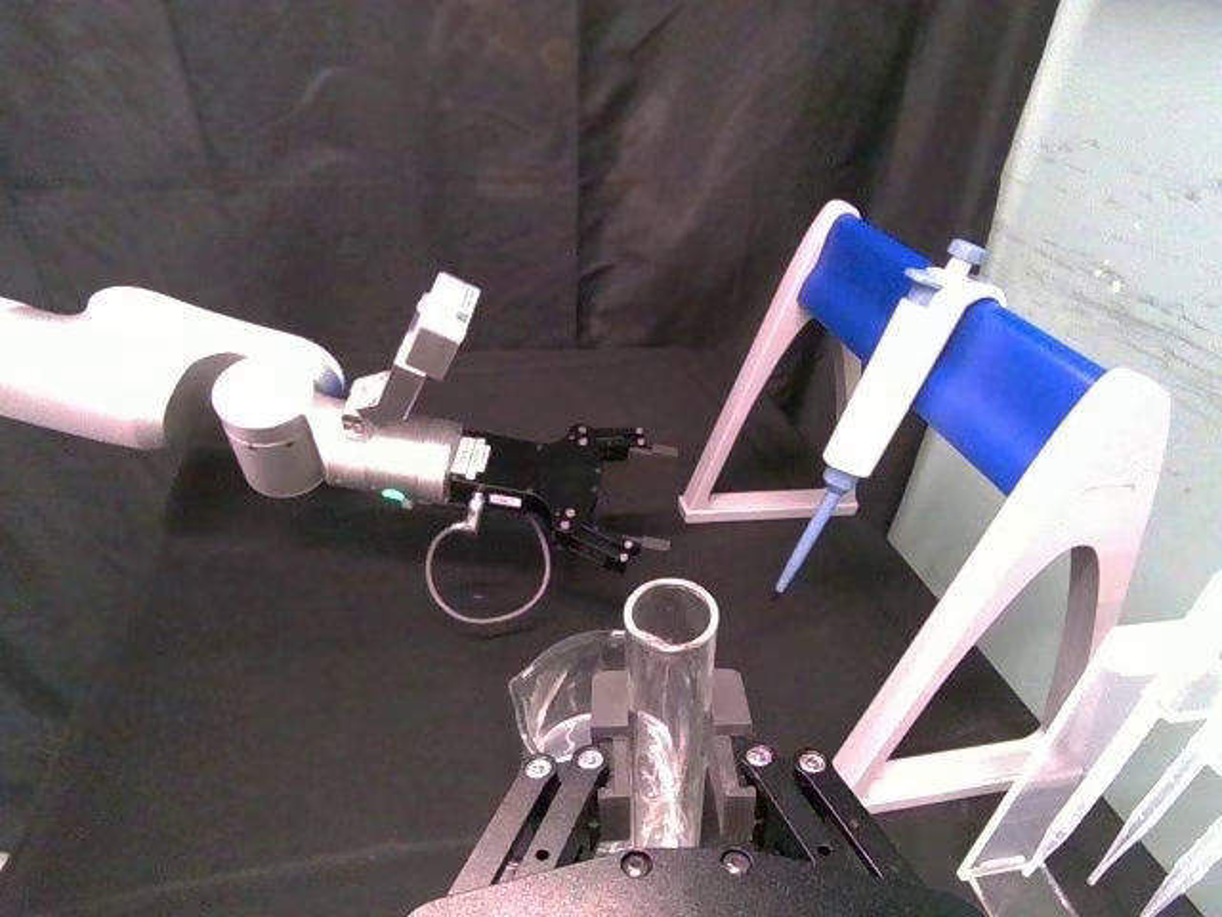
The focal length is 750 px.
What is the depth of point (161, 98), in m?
0.73
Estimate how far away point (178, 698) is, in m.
0.46
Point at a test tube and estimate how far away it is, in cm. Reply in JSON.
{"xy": [669, 612], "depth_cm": 14.2}
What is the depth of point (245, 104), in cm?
73.9
